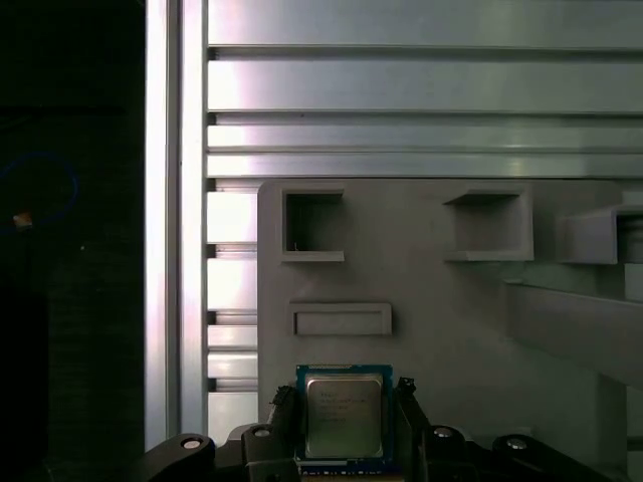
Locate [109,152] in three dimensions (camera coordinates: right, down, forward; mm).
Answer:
(-588, -263, 1101)

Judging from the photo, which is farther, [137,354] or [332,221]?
[137,354]

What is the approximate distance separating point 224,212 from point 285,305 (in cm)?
6.7

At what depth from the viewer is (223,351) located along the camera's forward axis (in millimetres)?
240

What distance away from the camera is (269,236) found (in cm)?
23.4

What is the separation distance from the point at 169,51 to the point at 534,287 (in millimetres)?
249

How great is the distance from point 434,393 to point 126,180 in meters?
1.092

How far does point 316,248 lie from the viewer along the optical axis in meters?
0.233

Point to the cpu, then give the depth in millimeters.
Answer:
[345,418], 145 millimeters

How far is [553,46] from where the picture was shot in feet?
0.792

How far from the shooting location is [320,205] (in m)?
0.233

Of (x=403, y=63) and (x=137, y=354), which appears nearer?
(x=403, y=63)

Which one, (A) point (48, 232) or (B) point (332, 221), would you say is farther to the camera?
(A) point (48, 232)

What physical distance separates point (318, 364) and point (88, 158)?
1.127 m

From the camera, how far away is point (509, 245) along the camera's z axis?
20.8 cm

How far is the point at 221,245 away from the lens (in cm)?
24.3

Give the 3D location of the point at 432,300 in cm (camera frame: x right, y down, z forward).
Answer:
(6.6, 3.2, 23.3)

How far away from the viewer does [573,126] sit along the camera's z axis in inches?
9.58
